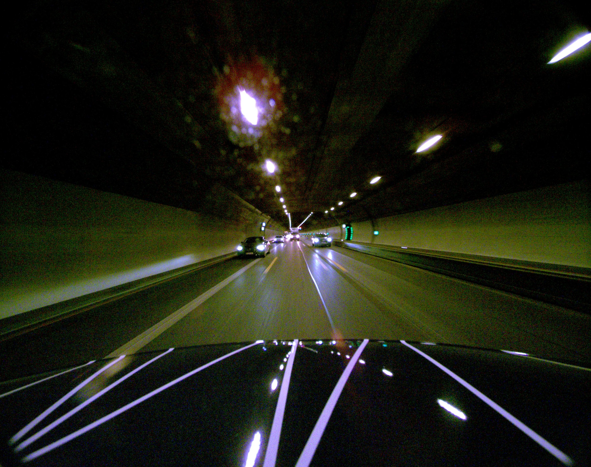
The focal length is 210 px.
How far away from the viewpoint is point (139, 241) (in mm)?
7954

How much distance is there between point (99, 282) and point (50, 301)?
4.13 ft

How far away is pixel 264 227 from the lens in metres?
38.8

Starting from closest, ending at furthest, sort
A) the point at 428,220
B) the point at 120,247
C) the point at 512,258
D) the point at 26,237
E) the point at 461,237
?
the point at 26,237 → the point at 120,247 → the point at 512,258 → the point at 461,237 → the point at 428,220

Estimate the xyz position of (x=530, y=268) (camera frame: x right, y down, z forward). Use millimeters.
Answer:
(9141, 1292, 8116)

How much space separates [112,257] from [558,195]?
1567 centimetres

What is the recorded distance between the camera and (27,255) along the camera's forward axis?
459 cm

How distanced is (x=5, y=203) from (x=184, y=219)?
6807 millimetres

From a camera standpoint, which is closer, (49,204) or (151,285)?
(49,204)

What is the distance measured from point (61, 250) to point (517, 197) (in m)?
16.0

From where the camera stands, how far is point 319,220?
66.7 m

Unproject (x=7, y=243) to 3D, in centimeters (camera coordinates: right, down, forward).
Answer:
(-601, 16, 431)

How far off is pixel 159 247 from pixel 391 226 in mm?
19812

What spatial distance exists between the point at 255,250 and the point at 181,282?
6.25m

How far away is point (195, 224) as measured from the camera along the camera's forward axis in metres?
12.4

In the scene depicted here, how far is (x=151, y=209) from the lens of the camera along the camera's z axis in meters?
8.46

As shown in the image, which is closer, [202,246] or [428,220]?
[202,246]

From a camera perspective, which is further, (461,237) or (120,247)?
(461,237)

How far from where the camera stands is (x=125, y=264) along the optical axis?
7.13 meters

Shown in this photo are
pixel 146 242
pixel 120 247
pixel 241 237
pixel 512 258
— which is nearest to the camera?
pixel 120 247

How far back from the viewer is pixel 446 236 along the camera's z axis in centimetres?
1353

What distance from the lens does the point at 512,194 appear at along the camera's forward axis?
905 cm

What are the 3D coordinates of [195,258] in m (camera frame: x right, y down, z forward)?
(-5.76, 1.32, 11.87)
